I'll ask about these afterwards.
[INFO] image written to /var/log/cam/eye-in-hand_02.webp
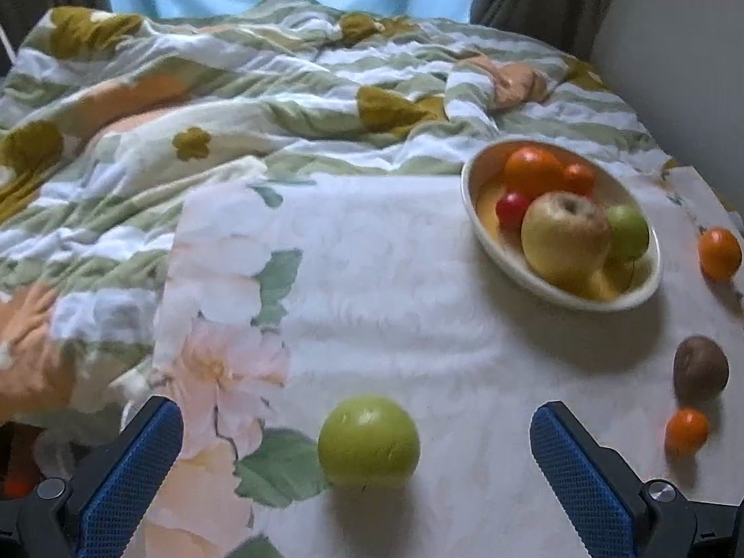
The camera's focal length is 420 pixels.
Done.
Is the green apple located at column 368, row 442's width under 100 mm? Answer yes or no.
yes

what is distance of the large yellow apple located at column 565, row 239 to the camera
263 mm

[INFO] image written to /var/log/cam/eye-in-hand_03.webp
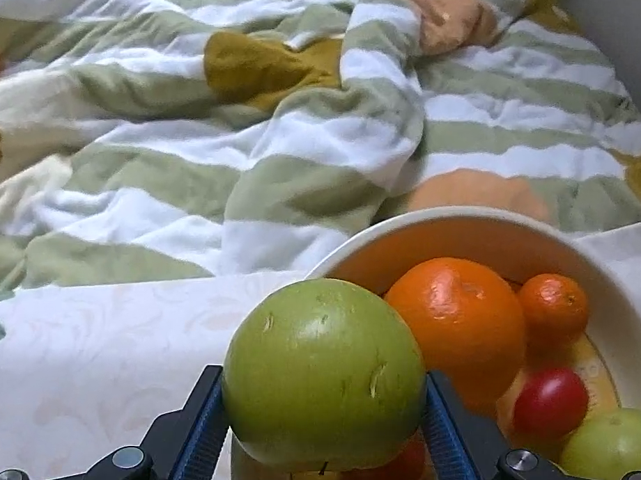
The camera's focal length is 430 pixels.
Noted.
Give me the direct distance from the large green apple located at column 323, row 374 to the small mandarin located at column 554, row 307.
119 mm

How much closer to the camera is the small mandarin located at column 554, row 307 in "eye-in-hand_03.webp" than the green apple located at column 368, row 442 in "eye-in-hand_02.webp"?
28 mm

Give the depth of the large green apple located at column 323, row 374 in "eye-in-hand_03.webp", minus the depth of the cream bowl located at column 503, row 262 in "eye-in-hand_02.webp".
-198 mm

